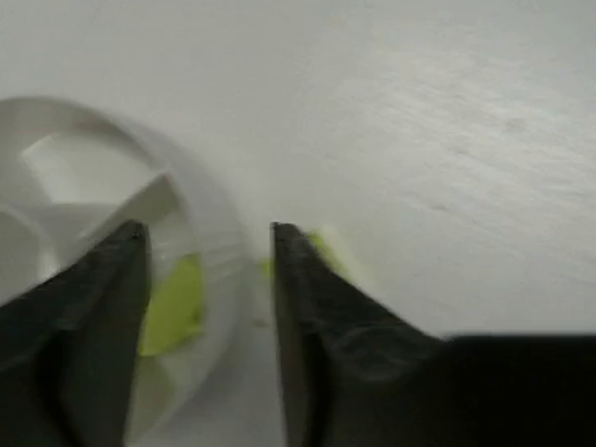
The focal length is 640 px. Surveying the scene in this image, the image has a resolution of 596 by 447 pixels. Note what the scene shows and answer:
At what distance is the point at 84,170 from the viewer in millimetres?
310

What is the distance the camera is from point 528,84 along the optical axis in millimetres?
303

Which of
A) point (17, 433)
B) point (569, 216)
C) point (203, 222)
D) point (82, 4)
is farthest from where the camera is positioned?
point (82, 4)

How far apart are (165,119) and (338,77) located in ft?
0.299

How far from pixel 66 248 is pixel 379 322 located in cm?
15.7

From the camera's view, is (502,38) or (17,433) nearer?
(17,433)

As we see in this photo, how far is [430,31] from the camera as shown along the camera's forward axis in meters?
0.307

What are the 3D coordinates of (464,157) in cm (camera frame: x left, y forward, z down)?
(-7.7, 30.7, -3.1)

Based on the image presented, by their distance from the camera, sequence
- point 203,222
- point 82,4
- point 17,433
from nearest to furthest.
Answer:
point 17,433
point 203,222
point 82,4

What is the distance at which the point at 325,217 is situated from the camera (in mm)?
316

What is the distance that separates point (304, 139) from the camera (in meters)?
0.317

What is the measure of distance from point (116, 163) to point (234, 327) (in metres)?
0.100

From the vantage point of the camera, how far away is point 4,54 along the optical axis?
33.6 cm

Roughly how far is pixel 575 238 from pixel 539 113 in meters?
0.059

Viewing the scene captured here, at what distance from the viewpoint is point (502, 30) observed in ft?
0.995

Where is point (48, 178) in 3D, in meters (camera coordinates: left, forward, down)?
(0.125, 0.309, -0.022)

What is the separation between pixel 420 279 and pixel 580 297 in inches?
2.74

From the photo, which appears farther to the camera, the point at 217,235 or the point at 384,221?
the point at 384,221

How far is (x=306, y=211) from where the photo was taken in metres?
0.318

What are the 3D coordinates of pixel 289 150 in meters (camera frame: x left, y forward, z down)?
(0.004, 0.318, -0.036)

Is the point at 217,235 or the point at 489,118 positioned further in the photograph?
the point at 489,118

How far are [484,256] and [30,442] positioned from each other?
25.6cm

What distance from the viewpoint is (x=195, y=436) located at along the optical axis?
0.328 metres
